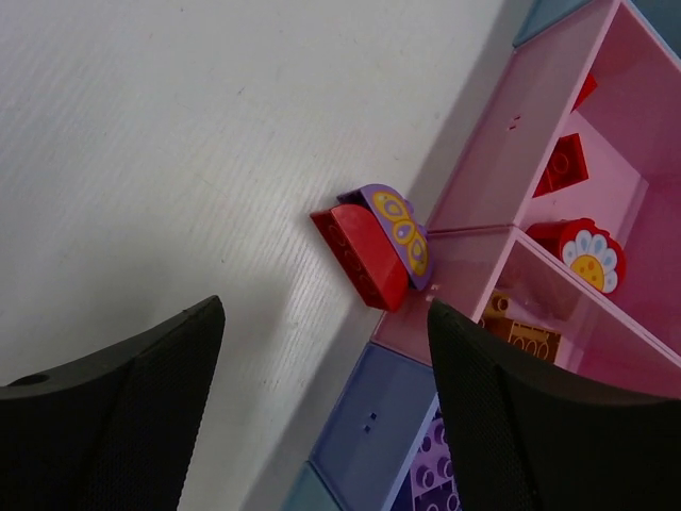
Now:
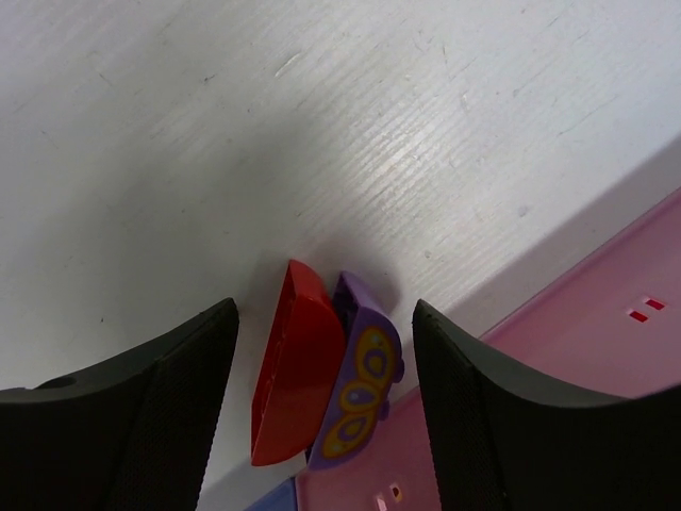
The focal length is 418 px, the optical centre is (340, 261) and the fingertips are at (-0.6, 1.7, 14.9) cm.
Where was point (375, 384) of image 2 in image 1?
[403, 219]
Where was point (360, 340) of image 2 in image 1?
[375, 204]
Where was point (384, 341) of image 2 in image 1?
[386, 195]
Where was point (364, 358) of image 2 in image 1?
[385, 210]
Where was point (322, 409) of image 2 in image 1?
[395, 253]
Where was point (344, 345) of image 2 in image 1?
[372, 214]
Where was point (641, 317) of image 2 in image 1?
[515, 129]
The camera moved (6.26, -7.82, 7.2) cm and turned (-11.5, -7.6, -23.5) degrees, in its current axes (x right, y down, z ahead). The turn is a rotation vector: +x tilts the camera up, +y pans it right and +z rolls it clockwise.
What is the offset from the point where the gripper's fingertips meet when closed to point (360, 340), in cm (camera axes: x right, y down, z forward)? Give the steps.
Same point in image 1: (375, 204)
Lens distortion: small
Corrected for the turn = (375, 204) rotated by (11.5, 7.6, 23.5) degrees = (473, 147)
Parallax in y = 147 - 340 = -193 px
Pixels from centre = 147 - 261 = -114 px
Depth = (focal length * move down - pixels from centre * move ahead) / parallax = (418 * (-7.82) - (-114) * 7.2) / (-193) = (-3268.76 - (-820.8)) / (-193) = -2447.96 / (-193) = 12.7 cm
Right of the camera = (x - centre x) * depth / focal length = (360 - 340) * 12.7 / 418 = 0.6 cm
Down from the camera = (y - centre y) * depth / focal length = (340 - 261) * 12.7 / 418 = 2.4 cm
Offset = (right, down, depth) - fingertips = (0.6, 2.4, 12.7) - (-0.6, 1.7, 14.9) = (1.2, 0.7, -2.2) cm
Between the fingers? maybe
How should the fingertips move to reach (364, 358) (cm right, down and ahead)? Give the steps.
Same point in image 1: (385, 210)
Lens distortion: small
Corrected for the turn = (385, 210) rotated by (11.5, 7.6, 23.5) degrees = (480, 157)
Parallax in y = 157 - 358 = -201 px
Pixels from centre = 157 - 261 = -104 px
Depth = (focal length * move down - pixels from centre * move ahead) / parallax = (418 * (-7.82) - (-104) * 7.2) / (-201) = (-3268.76 - (-748.8)) / (-201) = -2519.96 / (-201) = 12.5 cm
Right of the camera = (x - centre x) * depth / focal length = (364 - 340) * 12.5 / 418 = 0.7 cm
Down from the camera = (y - centre y) * depth / focal length = (358 - 261) * 12.5 / 418 = 2.9 cm
Offset = (right, down, depth) - fingertips = (0.7, 2.9, 12.5) - (-0.6, 1.7, 14.9) = (1.3, 1.2, -2.4) cm
Between the fingers? maybe
